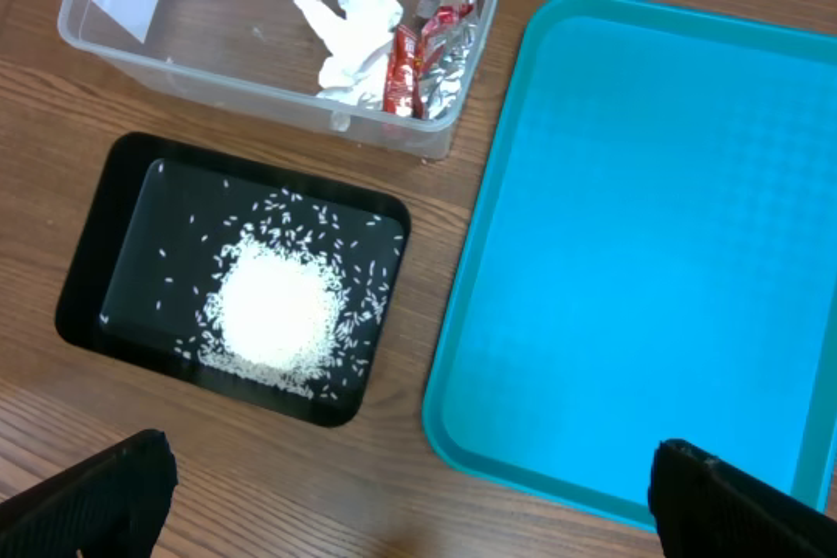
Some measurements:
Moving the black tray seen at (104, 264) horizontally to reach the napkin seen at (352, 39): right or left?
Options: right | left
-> right
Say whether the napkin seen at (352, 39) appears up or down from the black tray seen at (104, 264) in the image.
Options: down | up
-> up
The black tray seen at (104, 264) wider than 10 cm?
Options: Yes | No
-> Yes
